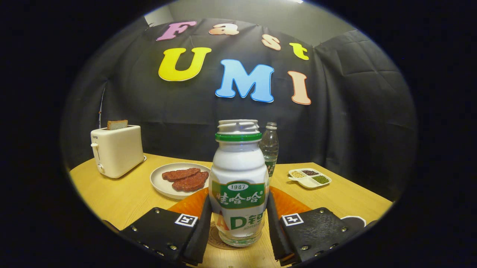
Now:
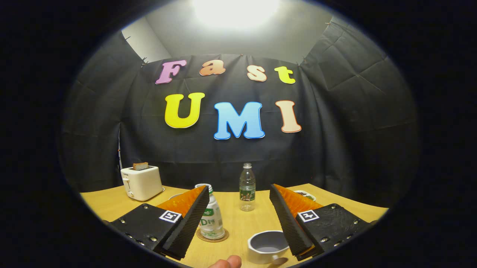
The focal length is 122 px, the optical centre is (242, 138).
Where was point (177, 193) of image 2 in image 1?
[163, 164]
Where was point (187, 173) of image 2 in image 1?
[176, 136]
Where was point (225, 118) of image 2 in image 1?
[231, 75]
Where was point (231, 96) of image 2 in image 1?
[241, 57]
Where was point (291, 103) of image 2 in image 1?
[303, 76]
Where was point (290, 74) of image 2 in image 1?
[304, 52]
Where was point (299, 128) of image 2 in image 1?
[308, 101]
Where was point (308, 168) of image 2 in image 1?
[310, 146]
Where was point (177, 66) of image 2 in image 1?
[185, 26]
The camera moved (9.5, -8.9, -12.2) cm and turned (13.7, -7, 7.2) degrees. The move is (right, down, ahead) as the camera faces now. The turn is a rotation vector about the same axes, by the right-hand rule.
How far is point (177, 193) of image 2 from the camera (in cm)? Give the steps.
In image 1: (163, 164)
Lens distortion: too large to triangulate
Depth ≈ 48.7 cm
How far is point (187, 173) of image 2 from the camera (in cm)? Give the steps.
In image 1: (176, 136)
Lens distortion: too large to triangulate
Depth ≈ 71.7 cm
